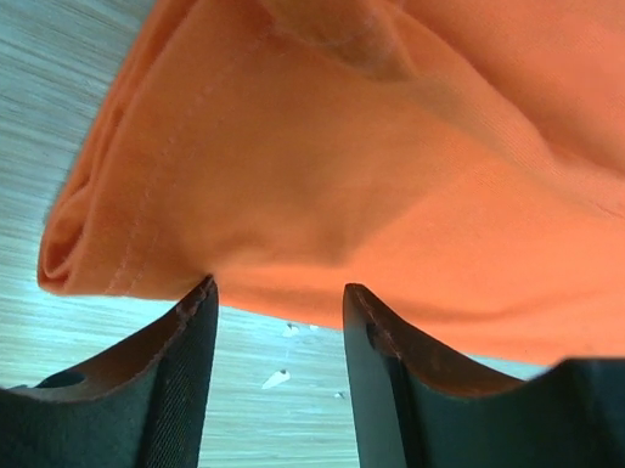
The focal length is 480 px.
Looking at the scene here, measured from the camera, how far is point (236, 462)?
0.957ft

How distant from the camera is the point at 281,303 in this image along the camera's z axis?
0.171 meters

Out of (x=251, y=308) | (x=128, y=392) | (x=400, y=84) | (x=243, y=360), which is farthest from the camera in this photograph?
(x=243, y=360)

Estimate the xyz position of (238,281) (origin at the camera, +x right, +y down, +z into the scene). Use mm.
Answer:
(-24, 16, 158)

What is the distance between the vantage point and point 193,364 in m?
0.107

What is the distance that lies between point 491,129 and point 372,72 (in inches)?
1.66

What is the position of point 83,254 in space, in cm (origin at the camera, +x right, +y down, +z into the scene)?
(-6.0, 0.5, 12.1)

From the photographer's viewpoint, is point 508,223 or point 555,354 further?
point 555,354

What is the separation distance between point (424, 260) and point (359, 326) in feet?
0.224

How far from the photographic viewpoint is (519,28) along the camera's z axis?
0.374 feet

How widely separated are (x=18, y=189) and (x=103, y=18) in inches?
1.91

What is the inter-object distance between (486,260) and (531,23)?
95 millimetres

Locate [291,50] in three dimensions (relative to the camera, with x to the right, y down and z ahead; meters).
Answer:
(-0.005, -0.040, 0.103)

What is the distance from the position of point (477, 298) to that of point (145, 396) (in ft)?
0.544

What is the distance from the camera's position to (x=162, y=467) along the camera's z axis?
0.080 m

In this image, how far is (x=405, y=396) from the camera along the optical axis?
75mm

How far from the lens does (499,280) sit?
19.9 cm

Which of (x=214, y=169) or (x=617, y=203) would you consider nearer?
(x=214, y=169)

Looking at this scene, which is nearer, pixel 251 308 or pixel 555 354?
pixel 251 308

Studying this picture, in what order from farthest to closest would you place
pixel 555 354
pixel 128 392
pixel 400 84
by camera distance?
pixel 555 354, pixel 400 84, pixel 128 392

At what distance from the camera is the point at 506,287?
0.205 meters

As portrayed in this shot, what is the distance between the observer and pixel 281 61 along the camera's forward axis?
105 millimetres

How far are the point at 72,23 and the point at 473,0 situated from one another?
0.084m
